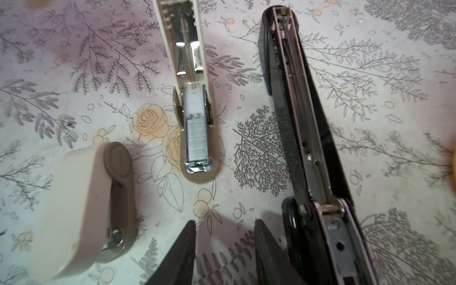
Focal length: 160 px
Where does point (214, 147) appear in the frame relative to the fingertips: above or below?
In the frame, point (214, 147) is above the fingertips.
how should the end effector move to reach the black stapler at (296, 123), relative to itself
Move the gripper 1.8 inches to the right, 2.0 inches up and 1.2 inches forward.
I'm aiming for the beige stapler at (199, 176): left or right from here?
left
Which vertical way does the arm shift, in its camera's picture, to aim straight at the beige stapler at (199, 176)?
In the picture, up.
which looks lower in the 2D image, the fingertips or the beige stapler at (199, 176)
In the 2D image, the fingertips appear lower than the beige stapler at (199, 176).
